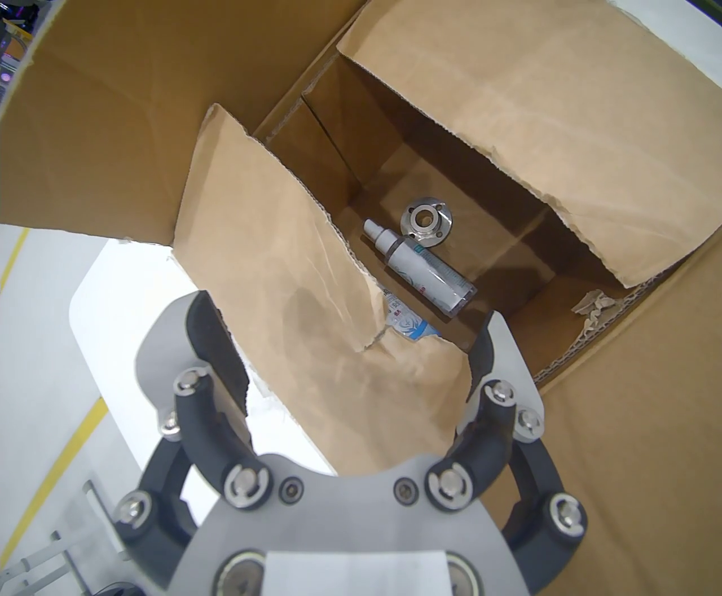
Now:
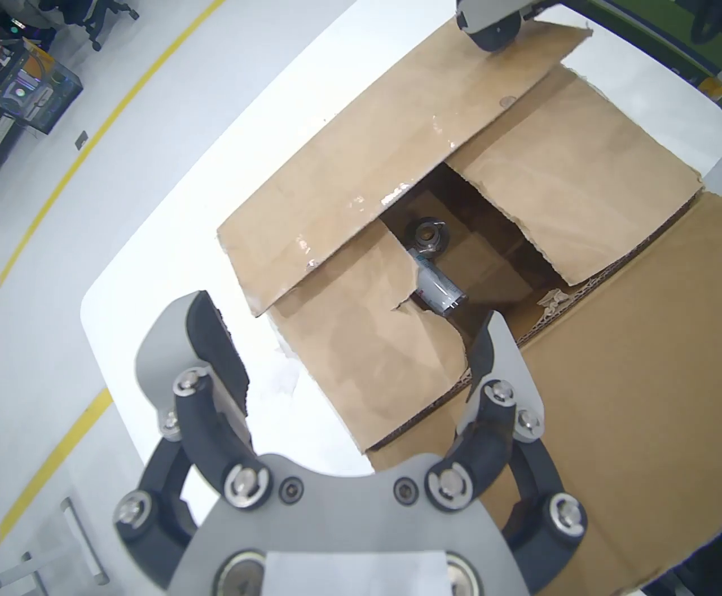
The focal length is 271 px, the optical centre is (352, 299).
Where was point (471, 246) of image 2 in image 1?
[482, 230]
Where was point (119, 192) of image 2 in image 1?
hidden
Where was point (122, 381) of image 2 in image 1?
[111, 387]
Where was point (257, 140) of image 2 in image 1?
hidden
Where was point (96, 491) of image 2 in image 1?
[115, 475]
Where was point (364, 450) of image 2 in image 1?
hidden
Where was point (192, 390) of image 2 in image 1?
on the gripper
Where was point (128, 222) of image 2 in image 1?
hidden
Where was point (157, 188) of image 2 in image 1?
hidden
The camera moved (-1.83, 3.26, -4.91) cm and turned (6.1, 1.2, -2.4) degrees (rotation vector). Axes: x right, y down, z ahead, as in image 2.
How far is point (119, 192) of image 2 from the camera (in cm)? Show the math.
Same point in image 1: hidden, so can't triangulate
Depth by eye ≈ 139.8 cm
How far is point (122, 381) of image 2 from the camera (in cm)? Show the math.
Same point in image 1: (111, 387)
Lens distortion: too large to triangulate
Depth by eye ≈ 46.9 cm
